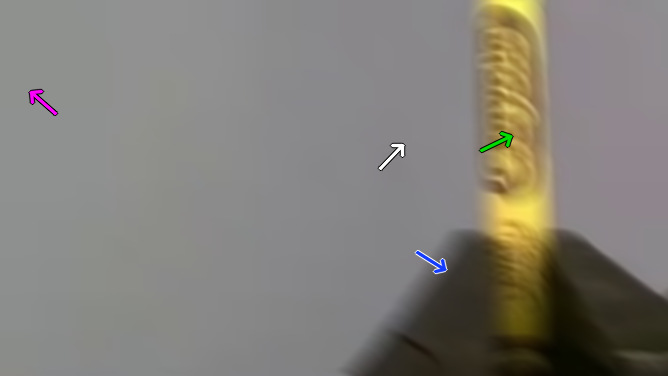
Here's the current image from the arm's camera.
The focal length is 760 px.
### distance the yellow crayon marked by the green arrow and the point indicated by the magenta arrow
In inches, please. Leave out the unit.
6.2

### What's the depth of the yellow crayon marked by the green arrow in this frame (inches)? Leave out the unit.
4.1

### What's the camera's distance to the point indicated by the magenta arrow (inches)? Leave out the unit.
8.6

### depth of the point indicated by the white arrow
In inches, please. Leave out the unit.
7.9

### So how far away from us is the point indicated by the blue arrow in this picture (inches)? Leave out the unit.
3.7

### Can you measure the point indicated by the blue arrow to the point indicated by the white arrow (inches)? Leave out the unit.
4.3

